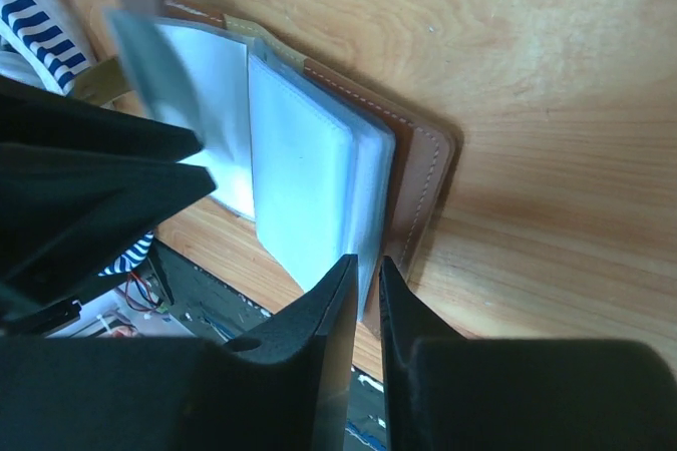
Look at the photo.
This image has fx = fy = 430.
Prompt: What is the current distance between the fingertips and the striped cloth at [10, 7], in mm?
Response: about 270 mm

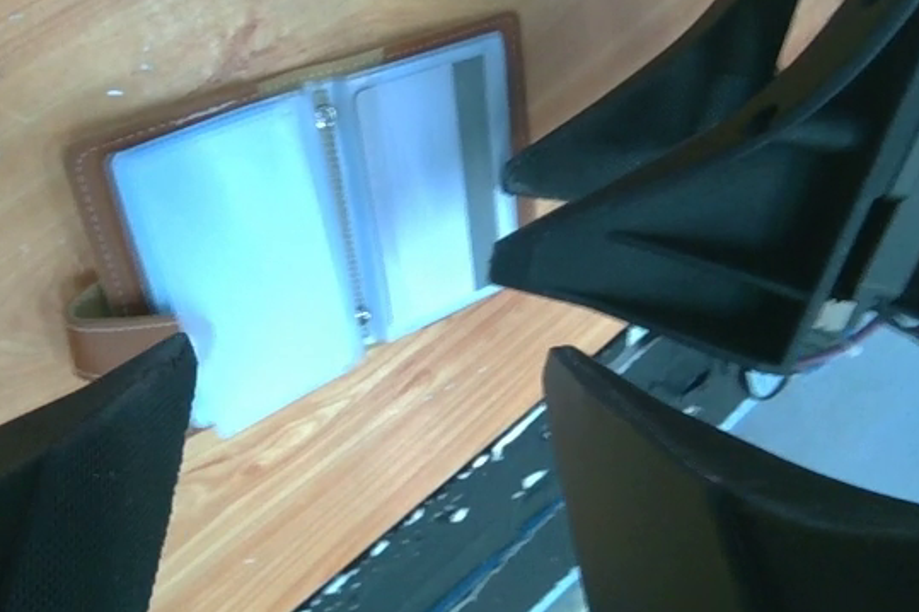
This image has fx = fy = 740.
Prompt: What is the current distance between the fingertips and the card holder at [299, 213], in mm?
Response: about 85 mm

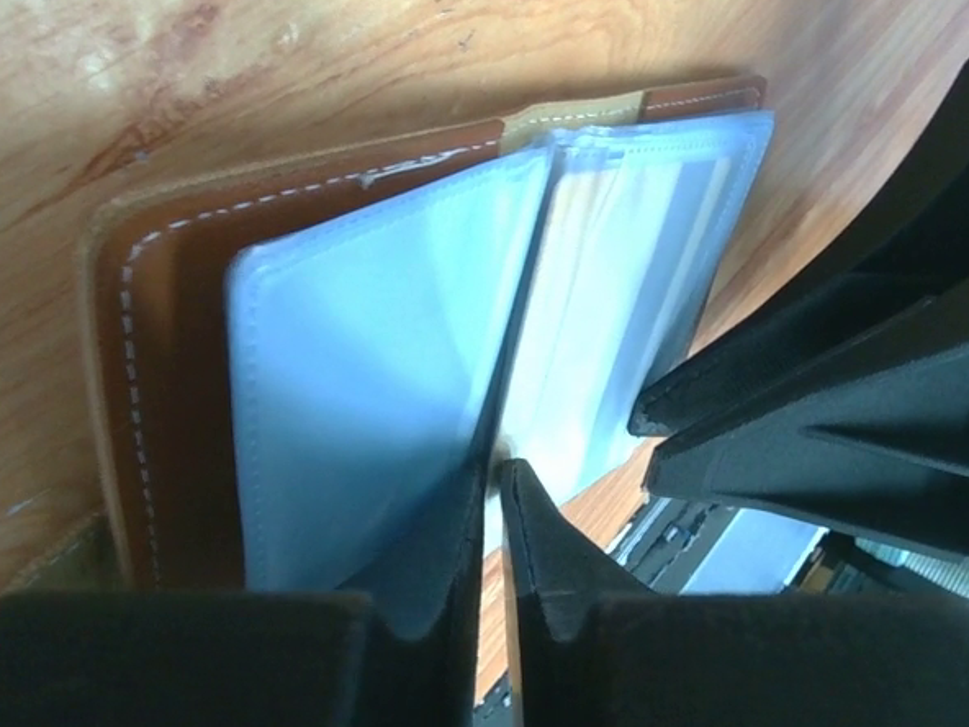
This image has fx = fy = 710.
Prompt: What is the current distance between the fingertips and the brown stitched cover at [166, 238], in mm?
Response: about 88 mm

